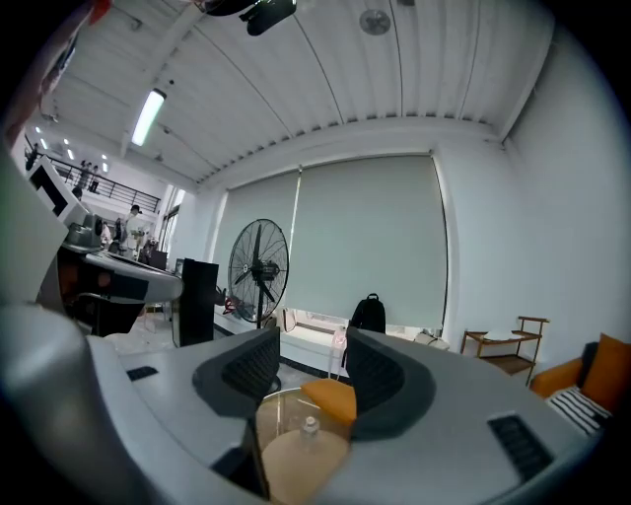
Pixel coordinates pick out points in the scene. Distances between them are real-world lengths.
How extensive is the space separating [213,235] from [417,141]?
323.8 cm

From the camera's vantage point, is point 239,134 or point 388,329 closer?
point 388,329

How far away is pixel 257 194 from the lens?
2.124 meters

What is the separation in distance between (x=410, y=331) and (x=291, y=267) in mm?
1470

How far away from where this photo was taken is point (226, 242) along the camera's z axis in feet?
7.320

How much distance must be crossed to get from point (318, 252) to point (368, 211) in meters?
0.673

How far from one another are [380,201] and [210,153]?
264.9 cm

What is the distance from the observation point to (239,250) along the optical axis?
3.664ft

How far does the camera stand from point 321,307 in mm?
1472

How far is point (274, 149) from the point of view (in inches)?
70.27

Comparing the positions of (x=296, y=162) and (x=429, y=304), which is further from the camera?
(x=296, y=162)

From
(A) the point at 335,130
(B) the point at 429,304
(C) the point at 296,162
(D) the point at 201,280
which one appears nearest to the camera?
(B) the point at 429,304

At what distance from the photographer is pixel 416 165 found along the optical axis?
1313 millimetres

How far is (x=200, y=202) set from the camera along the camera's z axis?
8.407 feet

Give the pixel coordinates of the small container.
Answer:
(311, 426)

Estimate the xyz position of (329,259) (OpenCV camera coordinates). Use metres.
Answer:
(0.143, 0.056, 1.523)

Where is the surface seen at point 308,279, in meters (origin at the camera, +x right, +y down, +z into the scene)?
(-0.083, 0.270, 1.579)

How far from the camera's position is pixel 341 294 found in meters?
1.420
